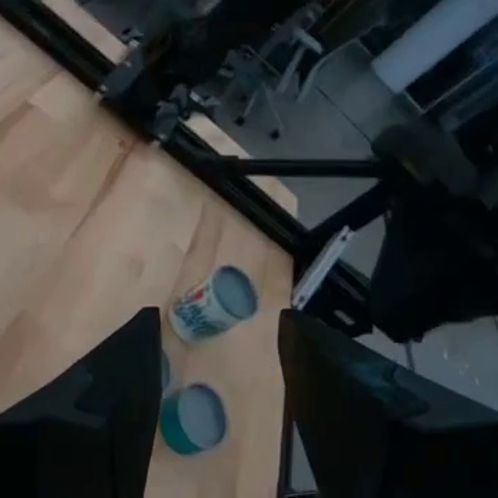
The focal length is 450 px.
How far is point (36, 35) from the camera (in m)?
0.641
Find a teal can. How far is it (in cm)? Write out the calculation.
Location: (192, 422)
Edges: (182, 389), (202, 451)
Apparent size = sqrt((202 - 182)^2 + (451 - 389)^2) = 65 px
Real size: about 6.0 cm
Distance from the camera = focal length * real size / apparent size = 450 * 6.0 / 65 = 41.5 cm
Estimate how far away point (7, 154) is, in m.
0.500
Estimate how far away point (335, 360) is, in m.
0.076
